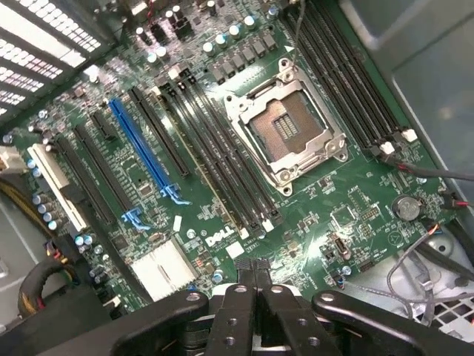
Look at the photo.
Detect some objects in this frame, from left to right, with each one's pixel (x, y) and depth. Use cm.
white plastic connector: [51, 172]; 25.4 cm
black PCIe slot: [80, 131]; 25.8 cm
black PCIe slot: [98, 202]; 25.9 cm
black RAM slot: [107, 130]; 25.5 cm
blue PCIe slot: [127, 124]; 25.3 cm
black PCIe slot: [135, 95]; 25.4 cm
black PCIe slot: [227, 185]; 25.6 cm
black PCIe slot: [252, 206]; 25.6 cm
black PCIe slot: [317, 61]; 24.9 cm
green computer motherboard: [334, 222]; 25.6 cm
white plastic connector: [386, 147]; 23.1 cm
white plastic connector: [409, 135]; 23.0 cm
gray wire: [429, 314]; 25.1 cm

